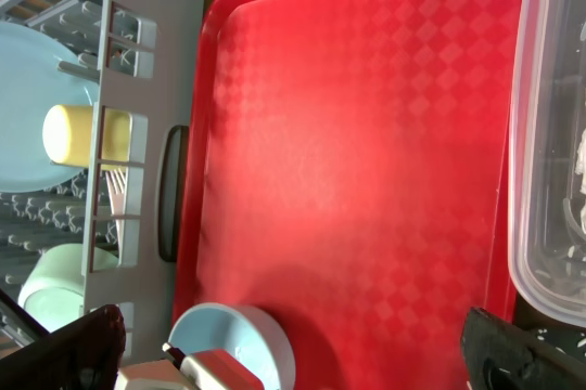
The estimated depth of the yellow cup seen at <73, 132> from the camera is 33 centimeters.
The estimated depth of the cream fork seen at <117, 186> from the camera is 35 centimeters.
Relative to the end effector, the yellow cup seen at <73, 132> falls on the left.
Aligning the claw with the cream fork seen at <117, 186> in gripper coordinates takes 18 centimeters to the left and 7 centimeters down.
